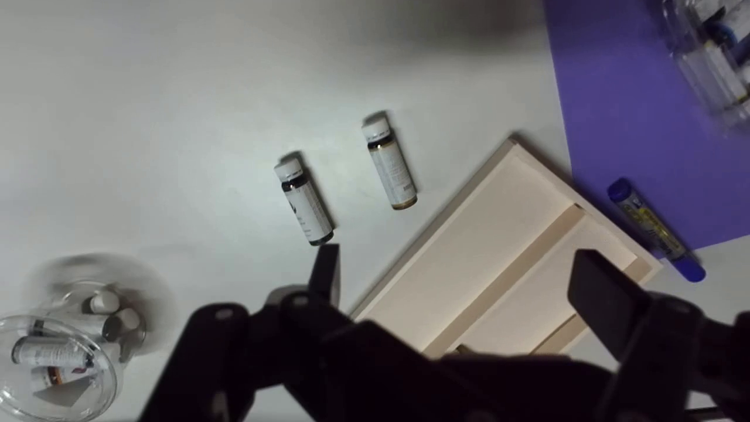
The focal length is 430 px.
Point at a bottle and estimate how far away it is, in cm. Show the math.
Location: (297, 189)
Edges: (291, 208), (317, 196)
Size in pixels = √((317 - 291)² + (208 - 196)²) = 29 px
Actual size ≈ 2.4 cm
Distance from the camera = focal length × actual size / size in pixels = 430 × 2.4 / 29 = 35.6 cm
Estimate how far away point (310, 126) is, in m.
0.366
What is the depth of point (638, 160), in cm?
37.4
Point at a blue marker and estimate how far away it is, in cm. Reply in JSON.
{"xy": [623, 195], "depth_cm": 36.7}
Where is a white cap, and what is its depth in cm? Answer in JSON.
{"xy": [287, 169], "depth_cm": 35.9}
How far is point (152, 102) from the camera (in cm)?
35.9
